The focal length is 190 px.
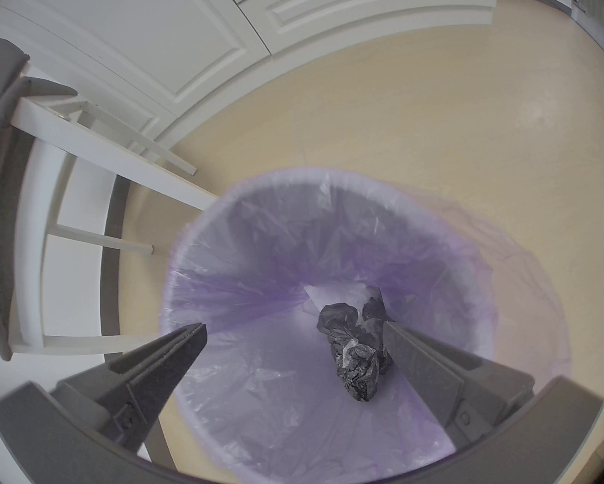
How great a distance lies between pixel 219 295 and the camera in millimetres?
171

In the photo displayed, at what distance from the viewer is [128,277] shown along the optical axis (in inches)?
25.04

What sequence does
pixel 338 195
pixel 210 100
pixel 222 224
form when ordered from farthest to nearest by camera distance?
pixel 210 100, pixel 222 224, pixel 338 195

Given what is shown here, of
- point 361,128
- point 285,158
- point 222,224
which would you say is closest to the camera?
point 222,224

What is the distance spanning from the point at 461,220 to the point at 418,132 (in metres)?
0.187

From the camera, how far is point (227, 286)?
170 millimetres

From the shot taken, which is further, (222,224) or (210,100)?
(210,100)

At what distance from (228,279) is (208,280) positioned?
0.058ft

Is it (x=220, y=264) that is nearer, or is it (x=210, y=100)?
(x=220, y=264)

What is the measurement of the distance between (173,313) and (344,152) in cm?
38.8

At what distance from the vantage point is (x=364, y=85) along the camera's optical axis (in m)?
0.374

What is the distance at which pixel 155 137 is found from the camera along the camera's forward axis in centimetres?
58.3

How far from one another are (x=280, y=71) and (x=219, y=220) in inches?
24.89

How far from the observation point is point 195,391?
0.130 metres

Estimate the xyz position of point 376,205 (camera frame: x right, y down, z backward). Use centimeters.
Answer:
(3.9, -1.9, -9.6)

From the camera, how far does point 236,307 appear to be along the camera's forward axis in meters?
0.188

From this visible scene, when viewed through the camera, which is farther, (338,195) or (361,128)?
(361,128)

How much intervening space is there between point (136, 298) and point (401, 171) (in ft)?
3.054

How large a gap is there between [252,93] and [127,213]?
2.764 ft

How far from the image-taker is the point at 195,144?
59.4 centimetres

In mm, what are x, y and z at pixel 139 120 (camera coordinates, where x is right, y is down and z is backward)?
(-592, -438, -481)

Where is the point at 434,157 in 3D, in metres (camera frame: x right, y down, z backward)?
(0.245, -0.151, -0.295)

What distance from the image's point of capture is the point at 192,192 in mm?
224
